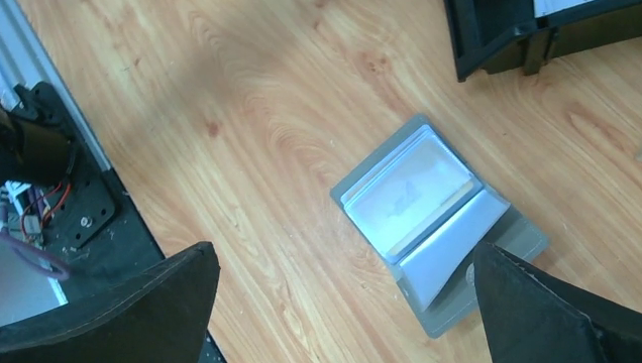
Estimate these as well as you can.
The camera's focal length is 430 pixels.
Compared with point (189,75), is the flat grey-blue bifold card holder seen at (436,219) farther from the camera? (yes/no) No.
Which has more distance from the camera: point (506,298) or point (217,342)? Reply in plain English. The more distant is point (217,342).
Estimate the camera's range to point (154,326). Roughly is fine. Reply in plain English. I'd estimate 4 inches.
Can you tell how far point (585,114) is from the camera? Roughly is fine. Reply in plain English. Looks like 13 inches.
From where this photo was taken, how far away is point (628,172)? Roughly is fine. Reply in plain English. Point (628,172) sits about 12 inches away.
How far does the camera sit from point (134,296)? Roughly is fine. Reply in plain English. Maybe 4 inches.
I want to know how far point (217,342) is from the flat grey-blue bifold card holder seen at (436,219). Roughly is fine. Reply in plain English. About 9 inches, straight-line.
